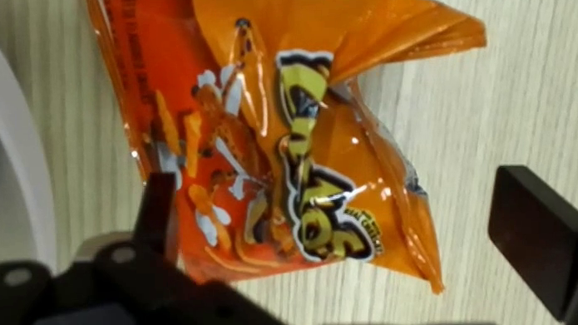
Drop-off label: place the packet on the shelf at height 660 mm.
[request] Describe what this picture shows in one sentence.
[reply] A crumpled, shiny orange and red Cheetos snack bag lies on a pale, streaky surface between black gripper parts, with a curved white object at the left edge.
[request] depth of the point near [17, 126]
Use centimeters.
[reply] 12.7 centimeters
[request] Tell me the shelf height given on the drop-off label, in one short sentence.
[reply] The shelf height on the label is 660 mm.
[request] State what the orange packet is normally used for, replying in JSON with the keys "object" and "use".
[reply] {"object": "snack bag", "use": "holding snack food and keeping it fresh"}
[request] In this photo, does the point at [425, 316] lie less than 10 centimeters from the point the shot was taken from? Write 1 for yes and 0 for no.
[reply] 0
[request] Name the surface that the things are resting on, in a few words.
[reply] A pale, wood-grain-like surface
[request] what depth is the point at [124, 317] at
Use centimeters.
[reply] 10.6 centimeters
